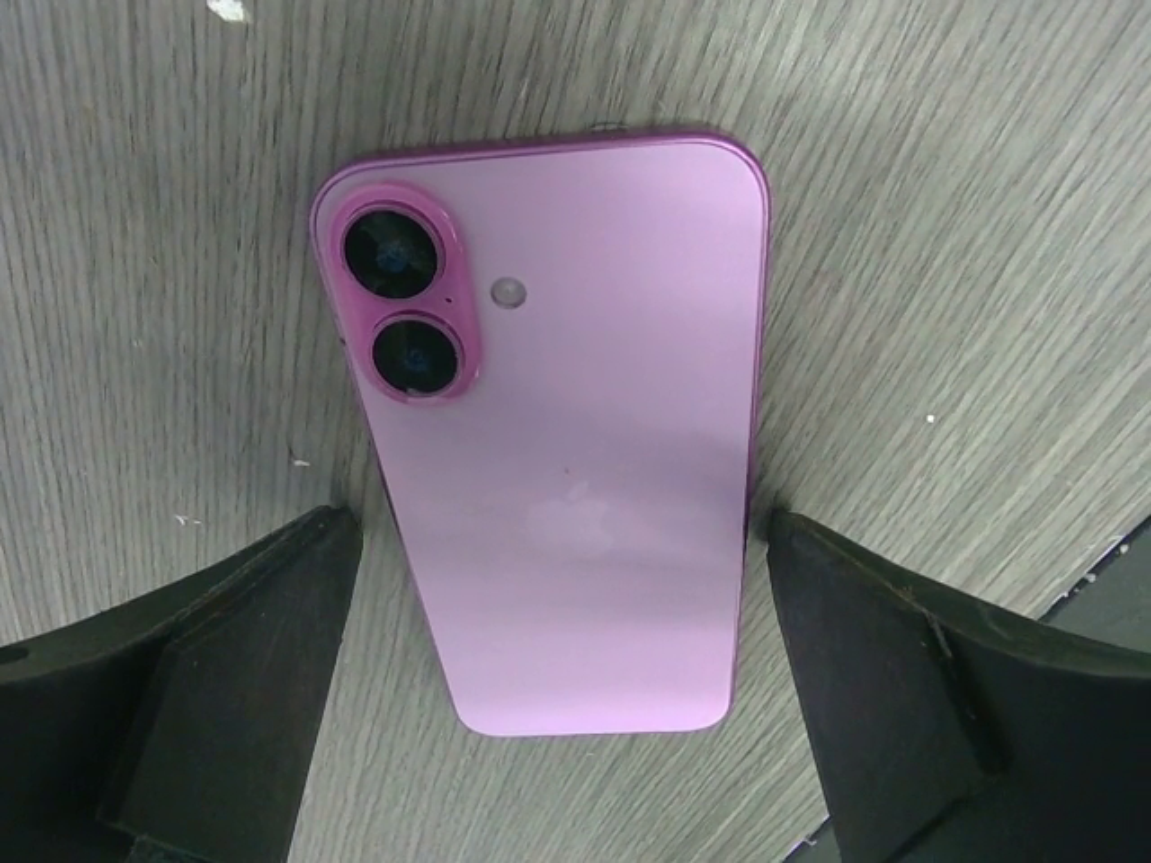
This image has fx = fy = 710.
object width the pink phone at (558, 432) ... 2.8 inches
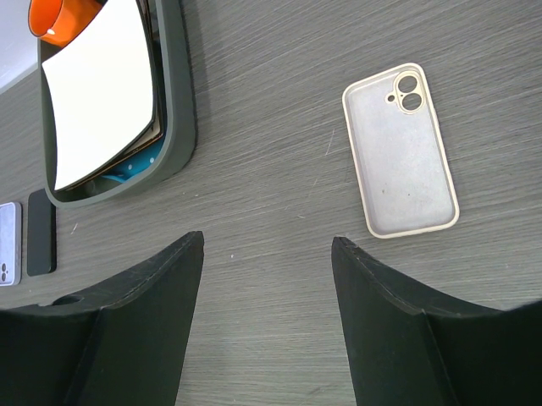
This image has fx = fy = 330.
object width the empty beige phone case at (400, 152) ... 3.0 inches
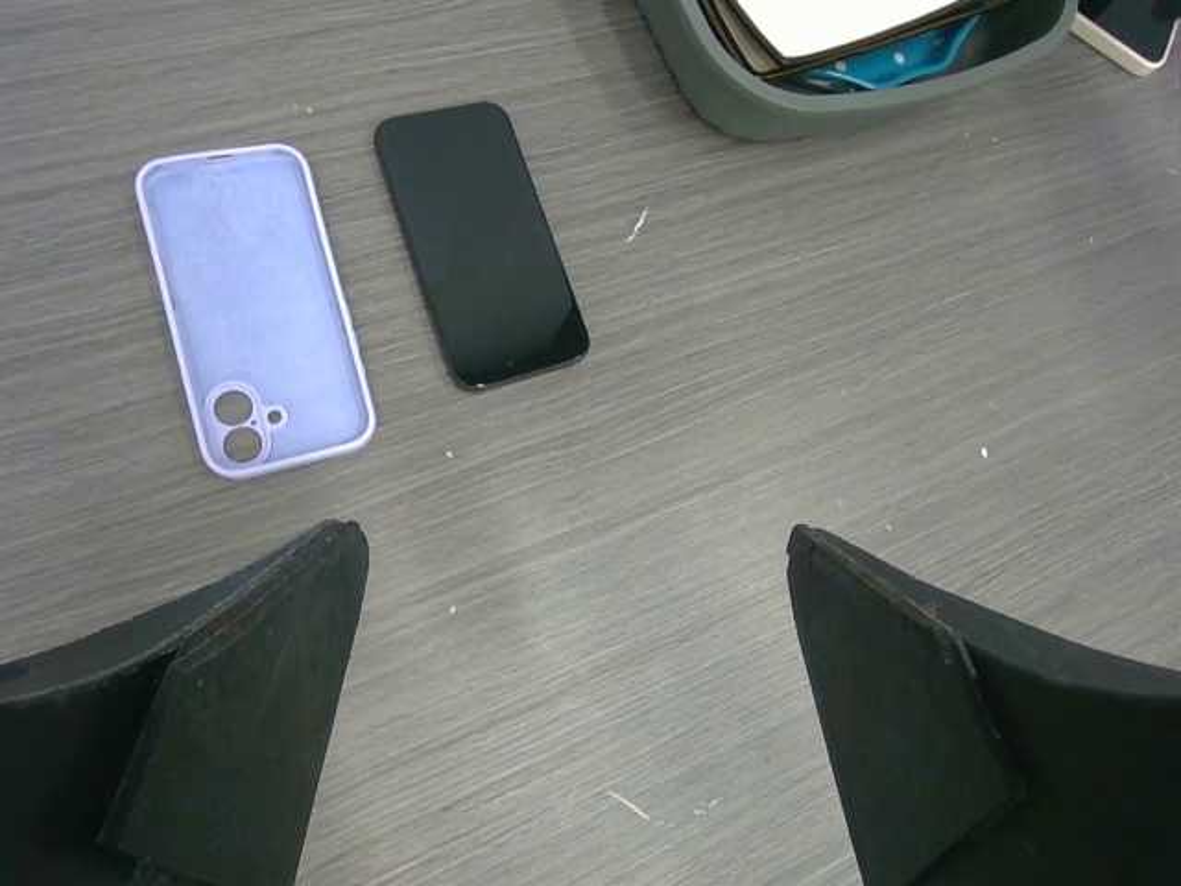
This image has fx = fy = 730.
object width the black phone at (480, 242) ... 2.8 inches
